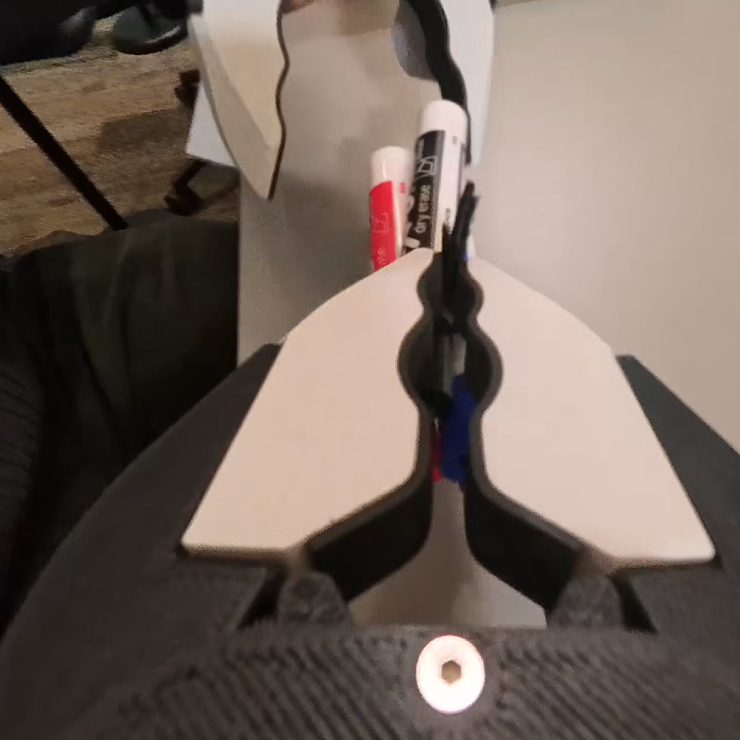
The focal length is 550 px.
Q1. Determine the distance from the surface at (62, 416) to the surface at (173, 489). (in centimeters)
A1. 27.3

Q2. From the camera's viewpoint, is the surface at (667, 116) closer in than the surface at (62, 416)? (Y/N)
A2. Y.

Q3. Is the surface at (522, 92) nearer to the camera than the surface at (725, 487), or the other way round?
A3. surface at (725, 487)

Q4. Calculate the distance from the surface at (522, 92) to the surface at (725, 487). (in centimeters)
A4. 28.6

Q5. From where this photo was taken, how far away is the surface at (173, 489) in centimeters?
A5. 7.9

